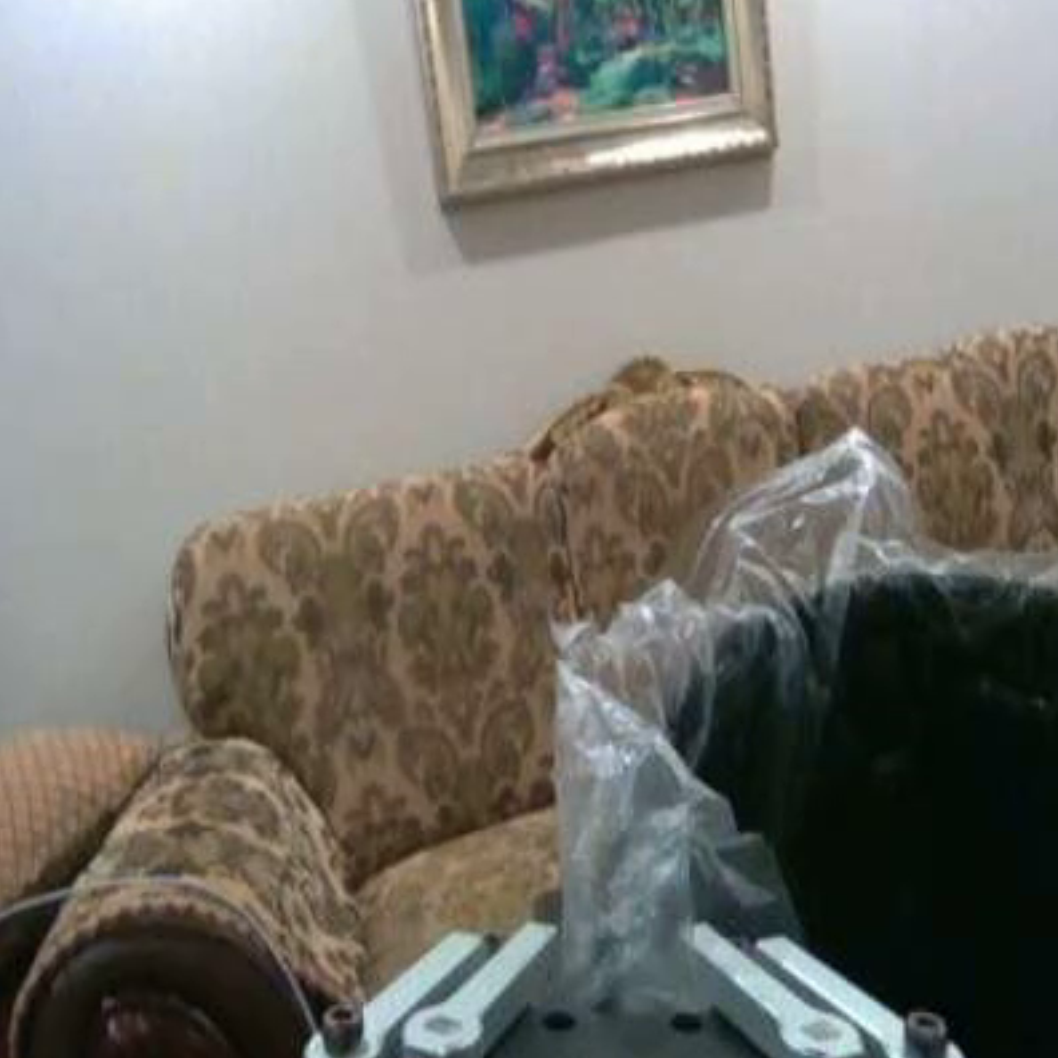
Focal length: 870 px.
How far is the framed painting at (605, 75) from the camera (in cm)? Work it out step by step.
Actual span ≈ 79.1 cm
Edges: (427, 91), (768, 62)
Span in the image = sqrt((768 - 427)^2 + (91 - 62)^2) = 342 px
Distance from the camera = focal length * actual span / span in the image = 870 * 79.1 / 342 = 201.2 cm
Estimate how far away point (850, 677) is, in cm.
32.4
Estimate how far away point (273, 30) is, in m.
1.77
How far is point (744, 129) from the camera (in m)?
2.01
